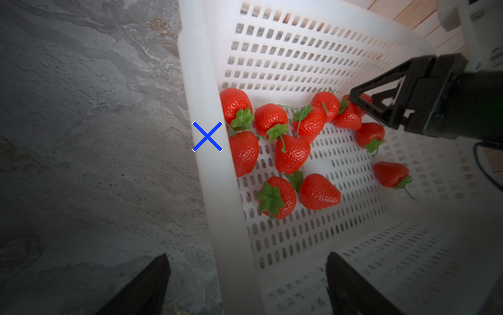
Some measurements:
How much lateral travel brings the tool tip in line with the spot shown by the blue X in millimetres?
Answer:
19 mm to the left.
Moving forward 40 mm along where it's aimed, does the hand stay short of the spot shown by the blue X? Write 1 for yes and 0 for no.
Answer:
0
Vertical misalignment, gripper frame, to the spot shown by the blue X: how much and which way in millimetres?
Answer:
60 mm up.
